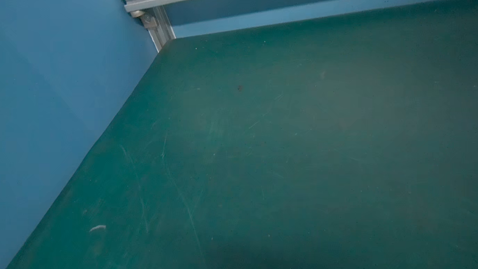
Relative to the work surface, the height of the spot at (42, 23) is 11.3 centimetres.
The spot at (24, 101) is 7.1 centimetres above the work surface.
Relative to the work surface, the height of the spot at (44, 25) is 11.0 centimetres.
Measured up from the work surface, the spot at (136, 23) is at 4.2 centimetres.
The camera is 17.5 centimetres above the work surface.
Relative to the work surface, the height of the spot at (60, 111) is 3.6 centimetres.
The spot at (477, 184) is 0.0 centimetres above the work surface.
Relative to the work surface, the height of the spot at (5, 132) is 6.3 centimetres.
